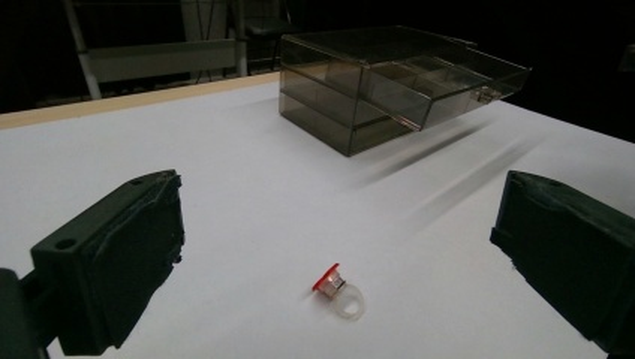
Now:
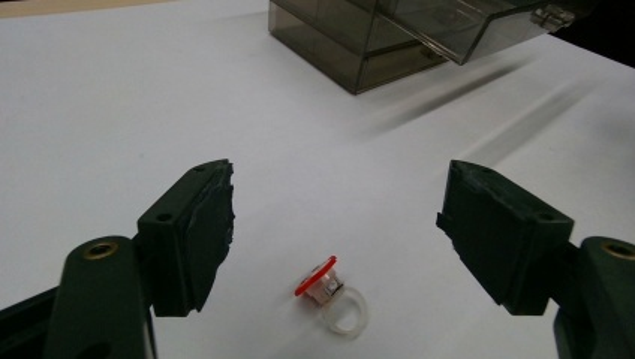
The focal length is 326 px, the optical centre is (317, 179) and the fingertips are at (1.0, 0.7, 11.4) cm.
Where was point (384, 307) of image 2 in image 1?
[377, 299]
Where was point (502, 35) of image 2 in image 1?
[448, 109]
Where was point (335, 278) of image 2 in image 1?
[339, 277]
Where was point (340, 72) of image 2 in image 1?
[336, 141]
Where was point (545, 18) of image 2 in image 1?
[480, 96]
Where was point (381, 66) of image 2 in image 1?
[367, 135]
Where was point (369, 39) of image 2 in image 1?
[355, 116]
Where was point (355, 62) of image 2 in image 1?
[346, 132]
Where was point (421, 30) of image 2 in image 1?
[390, 109]
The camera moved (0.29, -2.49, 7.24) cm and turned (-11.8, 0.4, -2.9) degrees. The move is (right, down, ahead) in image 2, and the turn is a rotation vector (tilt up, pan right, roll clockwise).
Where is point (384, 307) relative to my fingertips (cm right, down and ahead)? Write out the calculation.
Match in image 1: (377, 299)
Lens distortion: small
Without the rotation = (377, 299) rotated by (11.8, -0.4, 2.9) degrees = (367, 230)
Disparity in y = 230 - 307 = -77 px
Pixels from centre = 230 - 179 = 51 px
Depth = (focal length × move down - pixels from centre × move ahead) / disparity = (326 × (-2.49) - 51 × 7.24) / (-77) = (-811.74 - 369.24) / (-77) = -1180.98 / (-77) = 15.3 cm
Right of the camera = (x - centre x) × depth / focal length = (384 - 317) × 15.3 / 326 = 3.1 cm
Down from the camera = (y - centre y) × depth / focal length = (307 - 179) × 15.3 / 326 = 6.0 cm
Offset = (right, down, depth) - fingertips = (3.1, 6.0, 15.3) - (1.0, 0.7, 11.4) = (2.1, 5.3, 3.9) cm
Between the fingers? no
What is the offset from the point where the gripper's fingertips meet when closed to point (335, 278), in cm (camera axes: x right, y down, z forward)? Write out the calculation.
Match in image 1: (339, 277)
Lens distortion: small
Without the rotation = (339, 277) rotated by (11.8, -0.4, 2.9) degrees = (333, 208)
Disparity in y = 208 - 278 = -70 px
Pixels from centre = 208 - 179 = 29 px
Depth = (focal length × move down - pixels from centre × move ahead) / disparity = (326 × (-2.49) - 29 × 7.24) / (-70) = (-811.74 - 209.96) / (-70) = -1021.7 / (-70) = 14.6 cm
Right of the camera = (x - centre x) × depth / focal length = (335 - 317) × 14.6 / 326 = 0.8 cm
Down from the camera = (y - centre y) × depth / focal length = (278 - 179) × 14.6 / 326 = 4.4 cm
Offset = (right, down, depth) - fingertips = (0.8, 4.4, 14.6) - (1.0, 0.7, 11.4) = (-0.2, 3.7, 3.2) cm
Between the fingers? no
